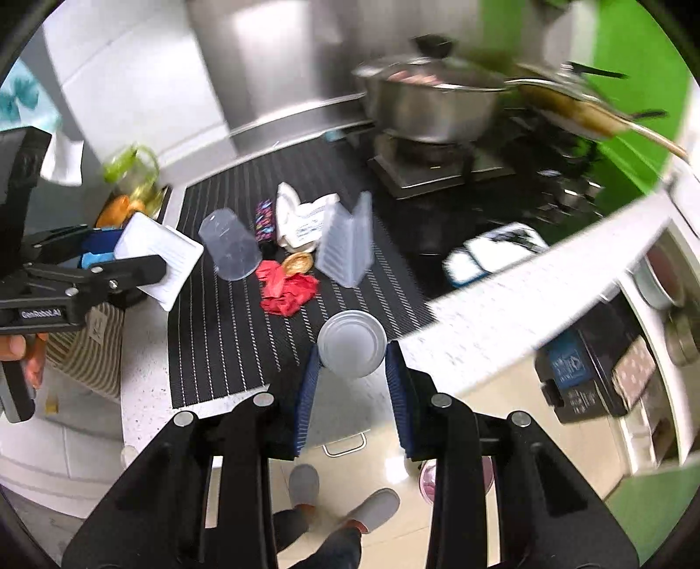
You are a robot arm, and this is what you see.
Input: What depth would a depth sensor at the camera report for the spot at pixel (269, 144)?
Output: ~49.3 cm
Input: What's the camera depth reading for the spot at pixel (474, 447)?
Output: ~5.2 cm
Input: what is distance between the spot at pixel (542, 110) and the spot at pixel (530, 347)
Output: ~50.1 cm
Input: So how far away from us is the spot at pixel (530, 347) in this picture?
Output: ~23.0 cm
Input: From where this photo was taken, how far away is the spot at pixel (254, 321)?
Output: ~28.1 cm
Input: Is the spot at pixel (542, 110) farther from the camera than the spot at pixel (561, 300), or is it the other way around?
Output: the spot at pixel (542, 110)
